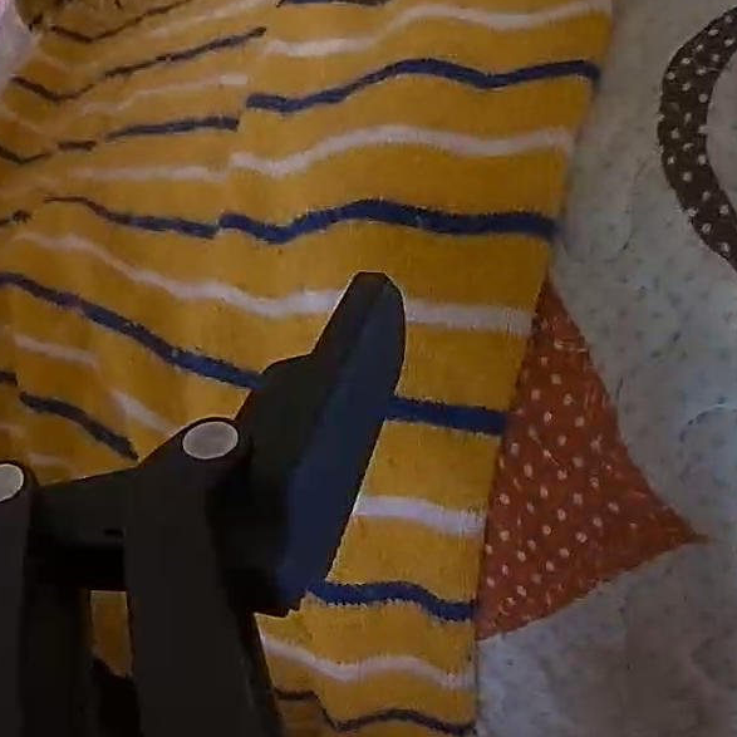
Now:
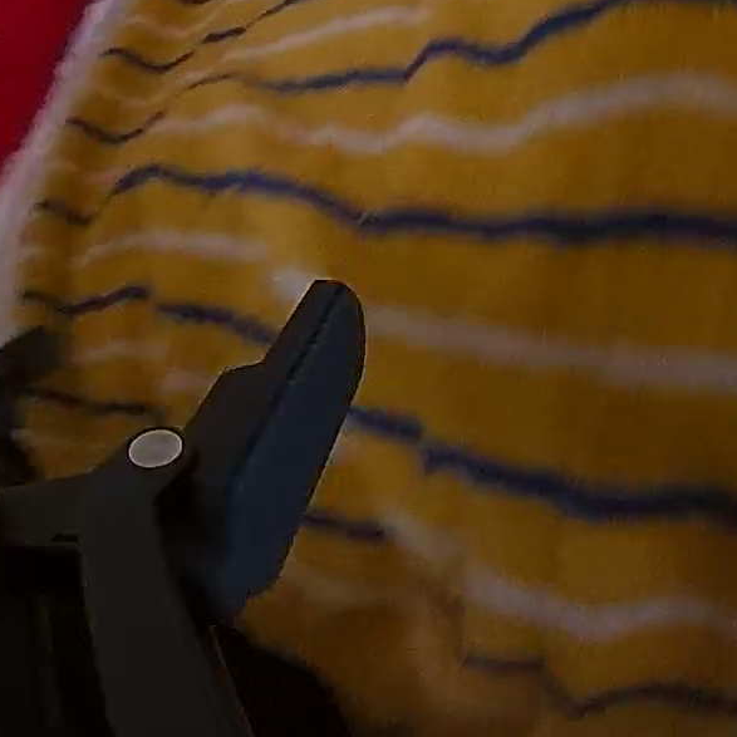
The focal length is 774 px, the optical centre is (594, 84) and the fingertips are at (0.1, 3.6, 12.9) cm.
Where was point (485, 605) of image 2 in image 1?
[272, 650]
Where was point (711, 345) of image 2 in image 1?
[403, 493]
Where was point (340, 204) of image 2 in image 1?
[157, 339]
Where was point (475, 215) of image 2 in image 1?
[249, 367]
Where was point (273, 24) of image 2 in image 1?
[115, 150]
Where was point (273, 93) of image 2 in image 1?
[111, 224]
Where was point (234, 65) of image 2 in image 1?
[82, 184]
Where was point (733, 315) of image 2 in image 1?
[419, 472]
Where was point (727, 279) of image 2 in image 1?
[417, 443]
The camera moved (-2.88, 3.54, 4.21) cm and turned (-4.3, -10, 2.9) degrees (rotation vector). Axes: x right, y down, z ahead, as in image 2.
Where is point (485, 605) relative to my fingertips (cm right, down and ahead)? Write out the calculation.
Same point in image 1: (272, 650)
Lens distortion: too large to triangulate
Depth ≈ 11.6 cm
Right of the camera ≈ -2.0 cm
Down from the camera ≈ 9.4 cm
Offset = (right, down, depth) − fingertips = (-2.0, 9.4, 11.6) − (0.1, 3.6, 12.9) = (-2.1, 5.8, -1.3) cm
Between the fingers? no
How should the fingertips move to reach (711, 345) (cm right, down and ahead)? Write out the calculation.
Same point in image 1: (403, 493)
Lens distortion: too large to triangulate
Depth ≈ 11.1 cm
Right of the camera ≈ 1.8 cm
Down from the camera ≈ 3.9 cm
Offset = (right, down, depth) − fingertips = (1.8, 3.9, 11.1) − (0.1, 3.6, 12.9) = (1.7, 0.3, -1.8) cm
Between the fingers? yes
